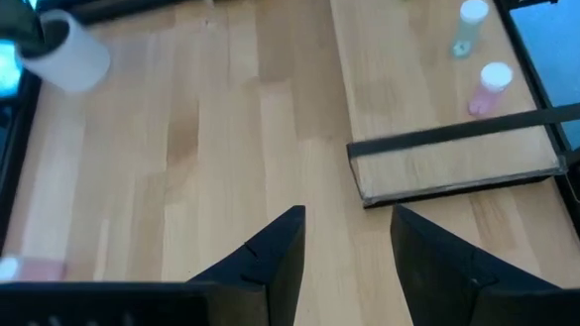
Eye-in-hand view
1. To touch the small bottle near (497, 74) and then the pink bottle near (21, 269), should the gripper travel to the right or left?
left
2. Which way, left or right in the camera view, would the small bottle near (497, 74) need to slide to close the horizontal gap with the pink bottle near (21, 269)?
left
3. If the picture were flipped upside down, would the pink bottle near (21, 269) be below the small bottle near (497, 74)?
no
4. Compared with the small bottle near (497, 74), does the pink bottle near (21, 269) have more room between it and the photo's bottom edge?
no
